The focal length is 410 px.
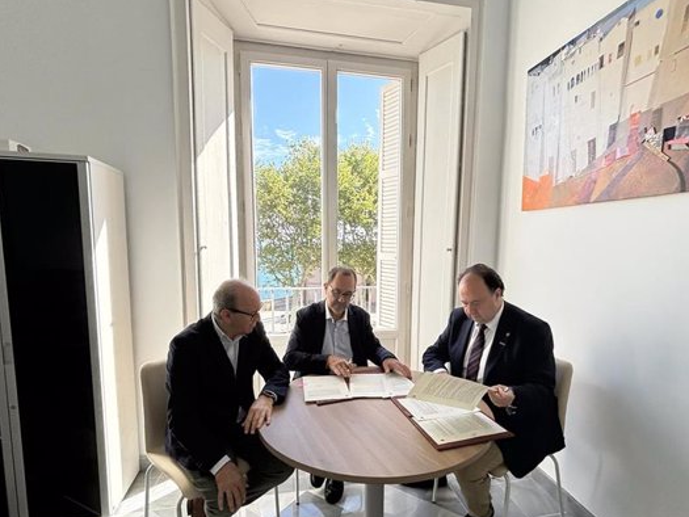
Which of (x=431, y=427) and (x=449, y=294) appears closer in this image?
(x=431, y=427)

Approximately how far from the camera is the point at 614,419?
166 cm

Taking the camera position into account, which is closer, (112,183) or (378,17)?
(112,183)

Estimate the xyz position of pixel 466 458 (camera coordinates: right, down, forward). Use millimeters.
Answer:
(357, 583, 1135)

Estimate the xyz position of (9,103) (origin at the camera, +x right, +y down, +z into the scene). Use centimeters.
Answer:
(-161, -74, 212)

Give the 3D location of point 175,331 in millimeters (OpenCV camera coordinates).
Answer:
(-930, 410, 2295)

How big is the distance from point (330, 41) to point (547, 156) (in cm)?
165

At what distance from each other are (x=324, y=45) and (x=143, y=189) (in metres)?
1.57

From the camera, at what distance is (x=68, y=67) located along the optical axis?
215cm

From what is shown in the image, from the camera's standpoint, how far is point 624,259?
162cm

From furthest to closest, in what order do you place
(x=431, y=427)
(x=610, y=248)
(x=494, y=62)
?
1. (x=494, y=62)
2. (x=610, y=248)
3. (x=431, y=427)

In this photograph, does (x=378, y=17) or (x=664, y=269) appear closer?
(x=664, y=269)

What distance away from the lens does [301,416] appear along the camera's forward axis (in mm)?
1442

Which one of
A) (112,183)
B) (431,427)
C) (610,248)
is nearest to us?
(431,427)

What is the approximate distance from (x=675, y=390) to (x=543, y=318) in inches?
30.1

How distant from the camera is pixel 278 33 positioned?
109 inches

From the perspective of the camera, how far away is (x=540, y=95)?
217 cm

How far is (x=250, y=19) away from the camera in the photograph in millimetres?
2628

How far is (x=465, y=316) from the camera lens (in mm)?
1957

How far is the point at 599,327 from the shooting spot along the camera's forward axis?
5.77ft

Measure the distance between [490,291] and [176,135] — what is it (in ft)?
5.82

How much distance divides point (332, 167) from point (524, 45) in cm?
140

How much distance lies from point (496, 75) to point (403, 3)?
2.26ft
